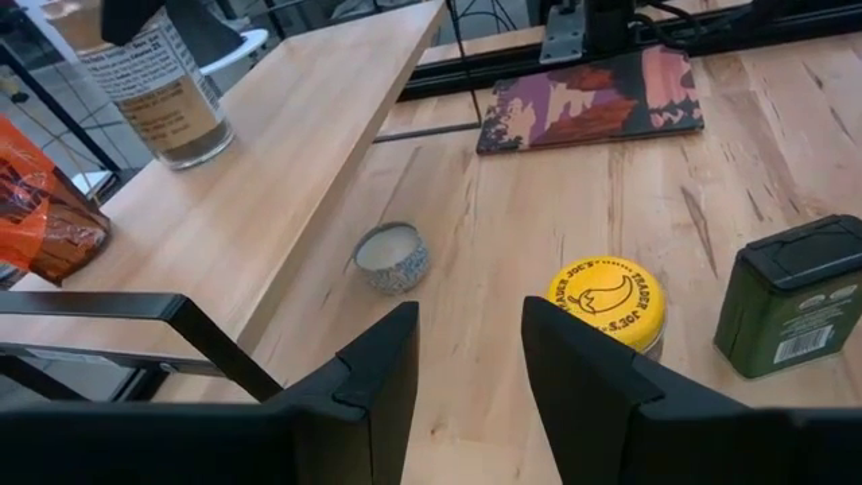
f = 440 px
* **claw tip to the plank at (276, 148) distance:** 230 mm
